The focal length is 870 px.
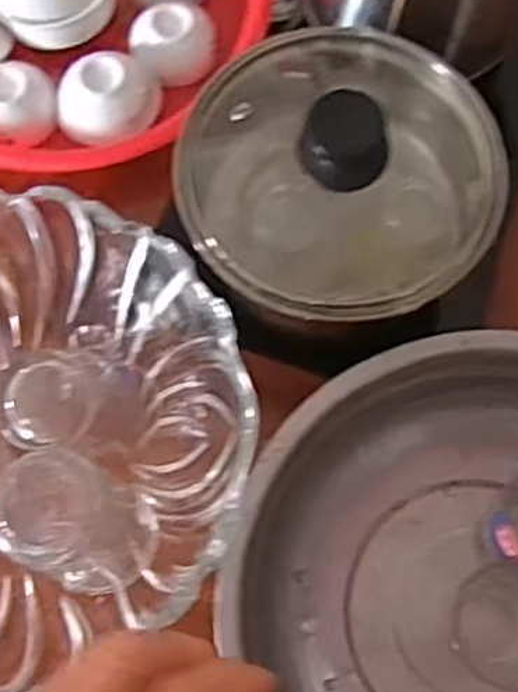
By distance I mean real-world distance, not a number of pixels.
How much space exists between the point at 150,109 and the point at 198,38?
0.06m

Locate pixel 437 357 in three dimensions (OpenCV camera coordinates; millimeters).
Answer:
(88, 6, 423)

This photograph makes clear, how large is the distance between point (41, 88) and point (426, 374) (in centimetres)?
29.3

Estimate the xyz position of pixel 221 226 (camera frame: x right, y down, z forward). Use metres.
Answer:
(-0.020, -0.066, 0.488)

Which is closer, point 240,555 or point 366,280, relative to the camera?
point 240,555

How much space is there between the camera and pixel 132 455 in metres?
0.44

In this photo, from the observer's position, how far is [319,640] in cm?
44.1

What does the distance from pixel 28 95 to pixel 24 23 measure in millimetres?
49

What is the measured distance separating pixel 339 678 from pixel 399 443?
0.13 m

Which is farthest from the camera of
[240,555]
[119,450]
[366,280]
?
[366,280]

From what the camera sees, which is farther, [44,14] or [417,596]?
[44,14]

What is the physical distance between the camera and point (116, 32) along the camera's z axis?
22.18 inches

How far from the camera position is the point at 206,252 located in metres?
0.43

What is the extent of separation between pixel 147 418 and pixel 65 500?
9.6 centimetres

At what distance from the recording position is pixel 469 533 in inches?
18.28

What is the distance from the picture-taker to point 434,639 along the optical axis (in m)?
0.45

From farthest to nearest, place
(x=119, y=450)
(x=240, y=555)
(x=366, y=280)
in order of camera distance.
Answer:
(x=366, y=280) → (x=119, y=450) → (x=240, y=555)

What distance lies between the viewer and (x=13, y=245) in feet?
1.47

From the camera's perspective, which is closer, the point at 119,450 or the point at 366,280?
the point at 119,450

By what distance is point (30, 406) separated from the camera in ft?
1.23

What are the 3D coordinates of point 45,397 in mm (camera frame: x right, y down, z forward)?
(-92, 23, 377)

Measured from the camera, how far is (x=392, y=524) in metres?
0.46

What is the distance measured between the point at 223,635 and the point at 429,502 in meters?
0.14
